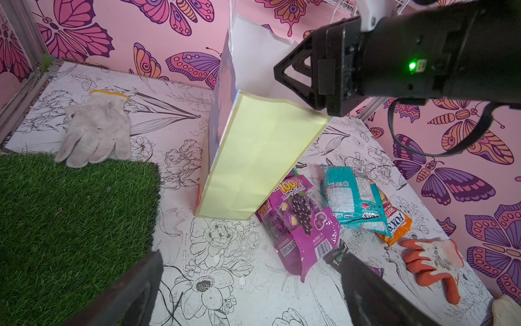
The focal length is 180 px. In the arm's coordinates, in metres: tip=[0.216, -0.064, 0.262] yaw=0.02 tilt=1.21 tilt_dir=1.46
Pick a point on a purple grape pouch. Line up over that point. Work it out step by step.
Purple grape pouch: pixel (301, 224)
Going straight down, the gripper lands at: (192, 309)
Error right in the picture ≈ 0.173 m
Error up in the picture ≈ 0.117 m
Picture right, in the arm's axes = (cos(yaw), sin(yaw)) = (cos(0.02), sin(0.02)) = (1.000, 0.020)
Picture up, in the arm's axes = (-sin(yaw), cos(yaw)) = (-0.020, 1.000)
Move = error right · picture right + error up · picture up = 0.173 · (1.000, 0.020) + 0.117 · (-0.020, 1.000) = (0.171, 0.120) m
Target = tip + move = (0.216, -0.064) + (0.171, 0.120) = (0.387, 0.056) m
Distance to move = √(0.171² + 0.120²) = 0.209 m
Lined up to begin with (within 0.02 m)? 0.209 ≥ 0.02, so no
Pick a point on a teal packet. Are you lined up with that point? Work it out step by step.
Teal packet: pixel (351, 195)
Going straight down, the gripper lands at: (192, 309)
Error right in the picture ≈ 0.340 m
Error up in the picture ≈ 0.209 m
Picture right, in the arm's axes = (cos(yaw), sin(yaw)) = (cos(0.02), sin(0.02)) = (1.000, 0.020)
Picture up, in the arm's axes = (-sin(yaw), cos(yaw)) = (-0.020, 1.000)
Move = error right · picture right + error up · picture up = 0.340 · (1.000, 0.020) + 0.209 · (-0.020, 1.000) = (0.336, 0.216) m
Target = tip + move = (0.216, -0.064) + (0.336, 0.216) = (0.552, 0.152) m
Distance to move = √(0.336² + 0.216²) = 0.399 m
Lined up (within 0.02 m)? 0.399 ≥ 0.02, so no
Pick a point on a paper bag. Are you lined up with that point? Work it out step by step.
Paper bag: pixel (263, 129)
Going straight down, the gripper lands at: (192, 309)
Error right in the picture ≈ 0.025 m
Error up in the picture ≈ 0.130 m
Picture right, in the arm's axes = (cos(yaw), sin(yaw)) = (cos(0.02), sin(0.02)) = (1.000, 0.020)
Picture up, in the arm's axes = (-sin(yaw), cos(yaw)) = (-0.020, 1.000)
Move = error right · picture right + error up · picture up = 0.025 · (1.000, 0.020) + 0.130 · (-0.020, 1.000) = (0.022, 0.131) m
Target = tip + move = (0.216, -0.064) + (0.022, 0.131) = (0.238, 0.067) m
Distance to move = √(0.022² + 0.131²) = 0.133 m
Lined up (within 0.02 m)? 0.133 ≥ 0.02, so no
